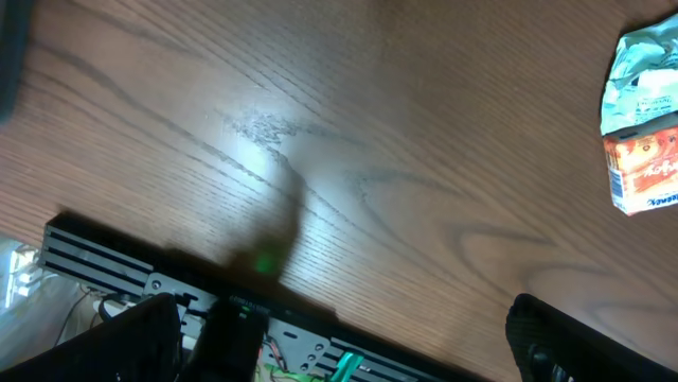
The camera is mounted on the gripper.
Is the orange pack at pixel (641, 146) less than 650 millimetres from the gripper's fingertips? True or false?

true

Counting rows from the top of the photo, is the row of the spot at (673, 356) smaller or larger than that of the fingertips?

larger

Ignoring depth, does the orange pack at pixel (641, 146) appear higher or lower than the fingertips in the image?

higher

